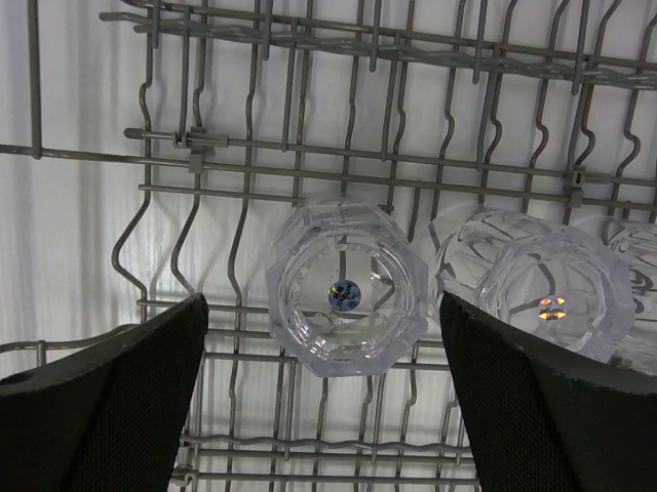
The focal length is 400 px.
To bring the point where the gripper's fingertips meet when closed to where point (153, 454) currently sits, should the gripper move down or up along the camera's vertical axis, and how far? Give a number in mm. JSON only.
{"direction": "down", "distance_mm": 33}

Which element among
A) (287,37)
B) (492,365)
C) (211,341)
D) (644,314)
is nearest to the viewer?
(492,365)

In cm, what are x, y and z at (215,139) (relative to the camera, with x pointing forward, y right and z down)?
(22.9, -6.4, -6.1)

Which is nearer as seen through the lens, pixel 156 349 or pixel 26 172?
pixel 156 349

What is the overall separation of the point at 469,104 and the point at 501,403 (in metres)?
0.194

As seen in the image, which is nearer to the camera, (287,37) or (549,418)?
(549,418)

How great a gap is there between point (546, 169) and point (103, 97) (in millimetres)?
269

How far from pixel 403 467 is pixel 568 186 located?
0.709ft

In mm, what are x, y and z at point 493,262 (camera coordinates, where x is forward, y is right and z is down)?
(169, 70, 7)

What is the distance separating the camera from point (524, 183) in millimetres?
250

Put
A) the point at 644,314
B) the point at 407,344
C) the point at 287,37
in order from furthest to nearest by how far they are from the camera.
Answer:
the point at 287,37
the point at 644,314
the point at 407,344

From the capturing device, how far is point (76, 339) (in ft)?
0.825

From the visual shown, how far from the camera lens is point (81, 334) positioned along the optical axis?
251 mm

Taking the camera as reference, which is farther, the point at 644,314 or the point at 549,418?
the point at 644,314

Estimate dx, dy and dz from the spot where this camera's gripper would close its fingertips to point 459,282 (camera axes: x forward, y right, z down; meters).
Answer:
(0.039, 0.064, -0.004)

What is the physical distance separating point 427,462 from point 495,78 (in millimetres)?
254

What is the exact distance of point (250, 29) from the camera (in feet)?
0.733

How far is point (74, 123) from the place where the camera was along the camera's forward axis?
0.755 ft

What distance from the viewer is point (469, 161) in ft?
0.804

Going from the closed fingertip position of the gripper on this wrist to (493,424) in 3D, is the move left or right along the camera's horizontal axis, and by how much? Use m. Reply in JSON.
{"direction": "right", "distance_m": 0.044}

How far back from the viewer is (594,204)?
0.252m

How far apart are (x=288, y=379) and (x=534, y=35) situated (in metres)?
0.259

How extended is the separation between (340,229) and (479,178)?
133 mm

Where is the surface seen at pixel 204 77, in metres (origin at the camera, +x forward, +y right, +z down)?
(0.228, -0.070, -0.097)

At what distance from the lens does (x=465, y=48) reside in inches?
9.22

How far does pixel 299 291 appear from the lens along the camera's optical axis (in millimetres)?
160

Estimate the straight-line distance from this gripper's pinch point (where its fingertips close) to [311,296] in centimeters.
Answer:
1.2
